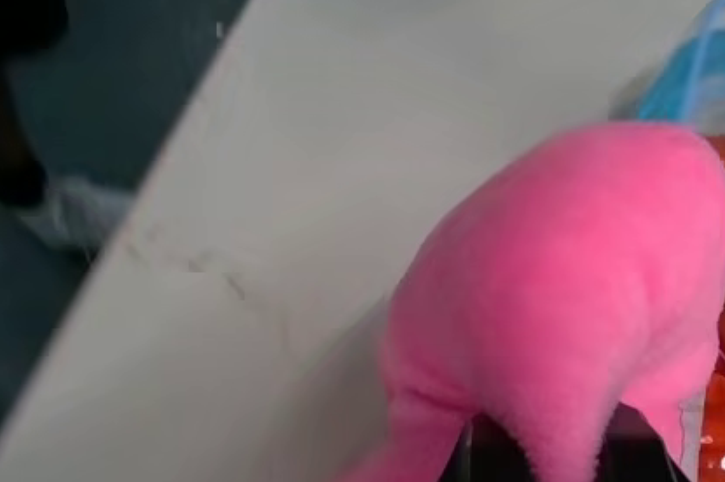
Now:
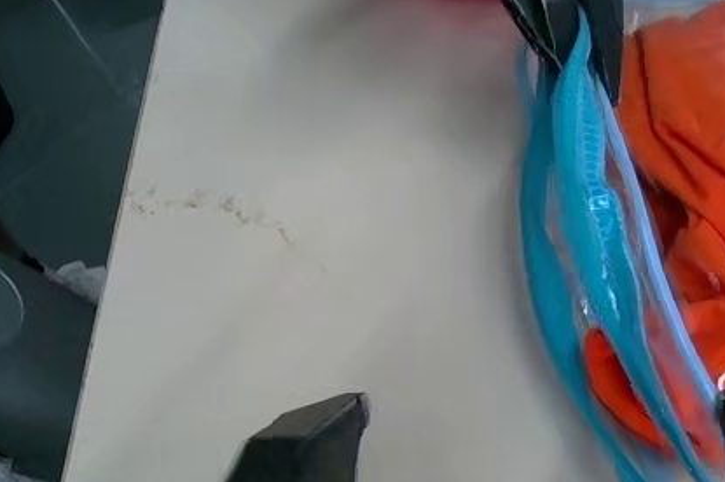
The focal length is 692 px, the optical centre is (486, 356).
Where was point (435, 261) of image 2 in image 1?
hidden
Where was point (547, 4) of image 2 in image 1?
moved
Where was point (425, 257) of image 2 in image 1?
hidden
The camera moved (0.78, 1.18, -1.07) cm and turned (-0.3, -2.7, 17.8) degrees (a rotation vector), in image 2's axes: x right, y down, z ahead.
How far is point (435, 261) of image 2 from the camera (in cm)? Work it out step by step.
Match in image 1: hidden, so can't triangulate
Estimated depth ≈ 19.9 cm
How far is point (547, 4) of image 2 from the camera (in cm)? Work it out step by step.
Match in image 1: it moved, so can't triangulate
Estimated depth ≈ 14.4 cm
